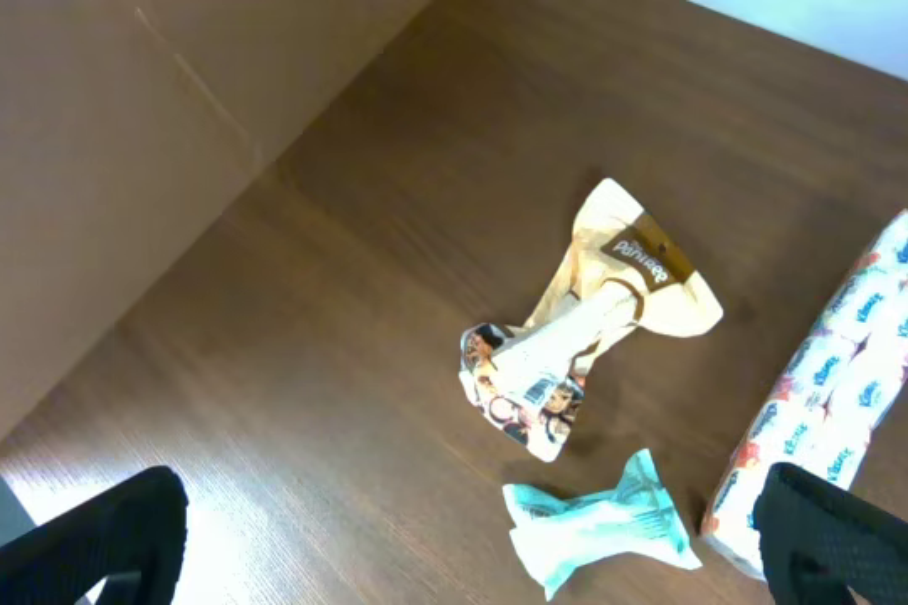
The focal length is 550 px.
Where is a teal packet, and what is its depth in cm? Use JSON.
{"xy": [601, 530], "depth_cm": 36.5}
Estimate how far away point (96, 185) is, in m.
0.463
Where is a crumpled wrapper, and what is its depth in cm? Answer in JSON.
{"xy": [584, 336], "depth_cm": 43.3}
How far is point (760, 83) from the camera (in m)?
0.535
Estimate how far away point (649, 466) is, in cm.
40.1
